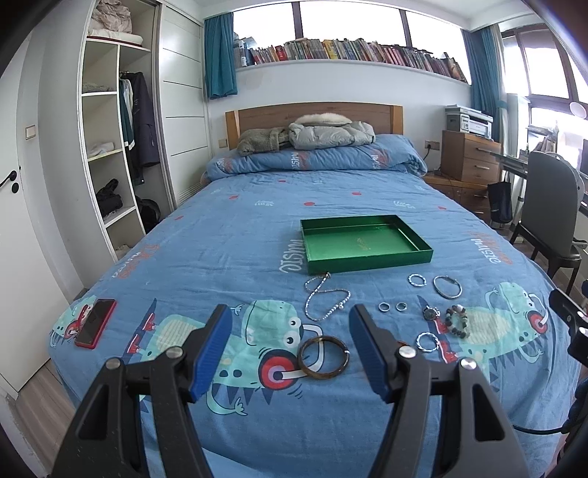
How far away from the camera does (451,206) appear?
81.1 cm

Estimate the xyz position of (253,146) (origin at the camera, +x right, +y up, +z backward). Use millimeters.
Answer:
(-259, 689, -1414)

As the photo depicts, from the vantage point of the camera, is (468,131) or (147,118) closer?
(147,118)

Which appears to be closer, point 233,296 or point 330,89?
point 233,296

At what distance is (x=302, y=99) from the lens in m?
1.665

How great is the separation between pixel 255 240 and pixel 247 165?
100.9 cm

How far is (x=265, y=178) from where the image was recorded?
4.381 ft

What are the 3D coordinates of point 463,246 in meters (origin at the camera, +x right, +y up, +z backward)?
(0.501, 0.004, -0.514)

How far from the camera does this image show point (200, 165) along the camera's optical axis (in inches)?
70.93

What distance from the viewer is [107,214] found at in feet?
3.313

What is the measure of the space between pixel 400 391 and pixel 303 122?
5.602 ft

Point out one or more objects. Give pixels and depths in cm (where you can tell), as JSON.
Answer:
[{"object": "empty green tray", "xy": [368, 256]}, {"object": "silver chain necklace", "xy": [325, 298]}, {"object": "dark bangle", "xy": [323, 356]}, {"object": "beaded bracelet", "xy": [458, 323]}, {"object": "red phone", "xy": [96, 323]}, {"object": "wardrobe", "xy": [110, 147], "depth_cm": 91.5}]

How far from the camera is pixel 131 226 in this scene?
1215mm

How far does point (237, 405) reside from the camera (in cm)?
24.8

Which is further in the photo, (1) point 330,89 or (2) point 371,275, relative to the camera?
(1) point 330,89

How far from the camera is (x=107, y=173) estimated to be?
3.413 feet

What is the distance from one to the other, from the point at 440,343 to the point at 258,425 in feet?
0.988

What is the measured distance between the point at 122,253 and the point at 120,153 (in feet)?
2.120
